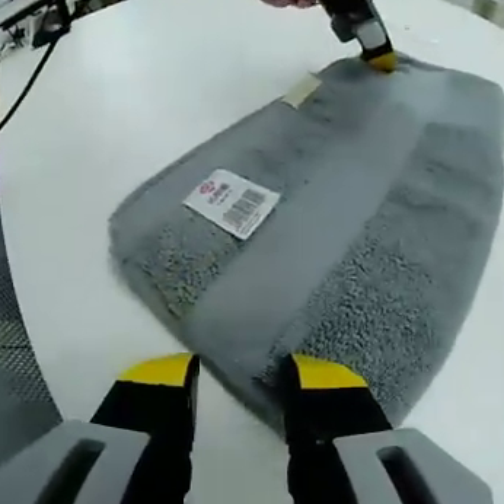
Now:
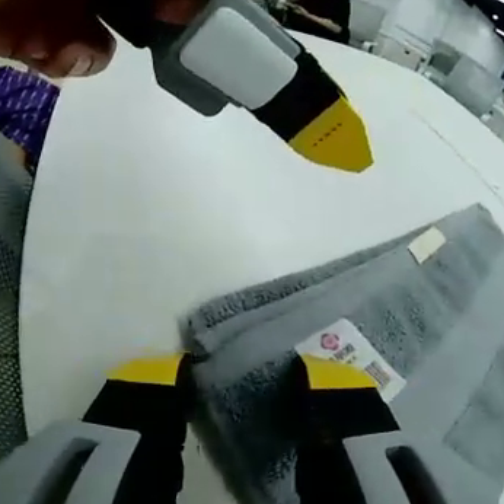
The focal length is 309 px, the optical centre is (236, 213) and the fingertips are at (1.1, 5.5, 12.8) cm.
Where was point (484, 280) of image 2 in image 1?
[378, 102]
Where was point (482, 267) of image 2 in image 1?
[373, 92]
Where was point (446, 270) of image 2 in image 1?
[326, 104]
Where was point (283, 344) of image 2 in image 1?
[171, 203]
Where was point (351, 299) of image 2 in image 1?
[223, 153]
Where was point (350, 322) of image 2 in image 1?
[224, 170]
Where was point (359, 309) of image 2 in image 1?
[232, 158]
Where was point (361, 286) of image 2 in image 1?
[233, 141]
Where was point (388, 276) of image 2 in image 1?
[260, 126]
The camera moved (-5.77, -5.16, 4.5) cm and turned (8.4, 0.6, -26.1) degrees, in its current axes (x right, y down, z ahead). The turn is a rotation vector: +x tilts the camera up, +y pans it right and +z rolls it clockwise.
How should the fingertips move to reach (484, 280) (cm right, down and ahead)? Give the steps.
In image 1: (378, 102)
Lens distortion: too large to triangulate
Depth ≈ 17.7 cm
Right of the camera ≈ 19.1 cm
Down from the camera ≈ 5.1 cm
From the fingertips = (right, down, depth) − fingertips = (19.1, 5.1, 17.7) − (1.1, 5.5, 12.8) = (18.0, -0.4, 4.9) cm
Between the fingers? no
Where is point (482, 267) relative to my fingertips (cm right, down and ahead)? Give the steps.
In image 1: (373, 92)
Lens distortion: too large to triangulate
Depth ≈ 18.8 cm
Right of the camera ≈ 19.9 cm
Down from the camera ≈ 4.3 cm
From the fingertips = (right, down, depth) − fingertips = (19.9, 4.3, 18.8) − (1.1, 5.5, 12.8) = (18.8, -1.2, 6.0) cm
Between the fingers? no
